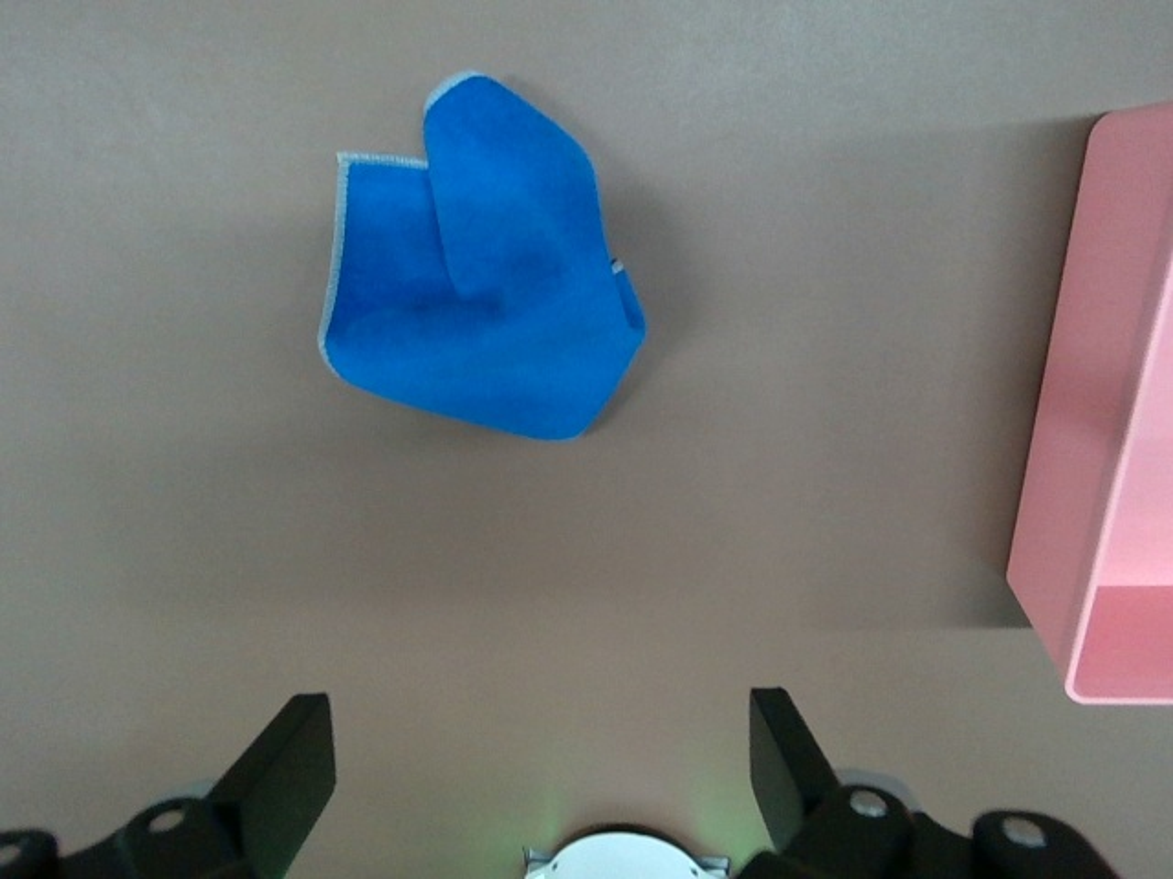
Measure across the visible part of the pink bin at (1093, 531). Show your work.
Physical span ≈ 31.0 cm
Opposite edges: (1090, 141), (1090, 702)
Span in the image = 702 - 141 = 561 px
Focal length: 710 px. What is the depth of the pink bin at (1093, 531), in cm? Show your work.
Depth = focal length · physical span / span in the image = 710 · 31.0 / 561 = 39.2 cm
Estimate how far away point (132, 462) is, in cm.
51.1
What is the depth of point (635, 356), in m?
0.413
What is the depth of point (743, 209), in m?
0.405
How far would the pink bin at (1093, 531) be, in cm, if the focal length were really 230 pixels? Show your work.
Depth = focal length · physical span / span in the image = 230 · 31.0 / 561 = 12.7 cm
